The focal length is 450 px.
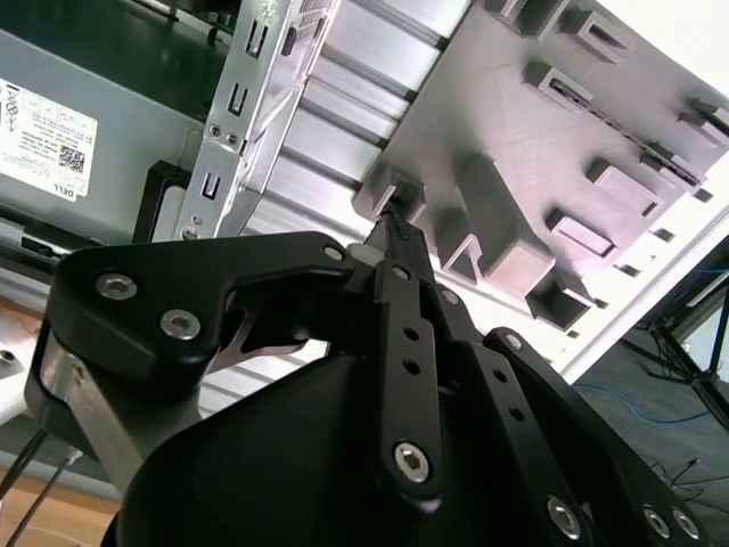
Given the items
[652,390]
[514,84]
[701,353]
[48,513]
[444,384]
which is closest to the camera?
[444,384]

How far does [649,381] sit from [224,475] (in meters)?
1.893

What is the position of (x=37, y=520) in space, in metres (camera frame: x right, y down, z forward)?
(-0.615, 0.472, 0.842)

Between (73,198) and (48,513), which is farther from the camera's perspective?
(48,513)

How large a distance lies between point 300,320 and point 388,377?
0.042 meters

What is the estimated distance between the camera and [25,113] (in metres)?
0.184

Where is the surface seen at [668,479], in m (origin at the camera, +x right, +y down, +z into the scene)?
(1.309, 0.899, 1.914)

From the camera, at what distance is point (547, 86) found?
0.288m

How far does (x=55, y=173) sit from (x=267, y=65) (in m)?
0.114

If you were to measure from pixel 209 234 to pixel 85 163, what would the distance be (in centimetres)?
6.2

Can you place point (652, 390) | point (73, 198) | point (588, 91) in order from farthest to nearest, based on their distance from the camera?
point (652, 390) → point (588, 91) → point (73, 198)

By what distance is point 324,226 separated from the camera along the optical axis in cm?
38.1

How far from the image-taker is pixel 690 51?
29.9cm

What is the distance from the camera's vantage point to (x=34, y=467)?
0.872 m

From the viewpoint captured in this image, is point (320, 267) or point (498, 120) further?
point (498, 120)

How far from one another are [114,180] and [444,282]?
0.281 m

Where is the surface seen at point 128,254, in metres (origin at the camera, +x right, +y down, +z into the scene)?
(-0.044, -0.003, 0.084)

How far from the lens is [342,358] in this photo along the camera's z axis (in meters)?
0.092

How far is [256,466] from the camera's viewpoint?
6.2 centimetres

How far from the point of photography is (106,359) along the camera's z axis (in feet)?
0.238

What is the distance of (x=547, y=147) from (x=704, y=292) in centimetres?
117.4

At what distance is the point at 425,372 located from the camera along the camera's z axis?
0.086m

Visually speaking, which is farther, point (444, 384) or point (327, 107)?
point (327, 107)
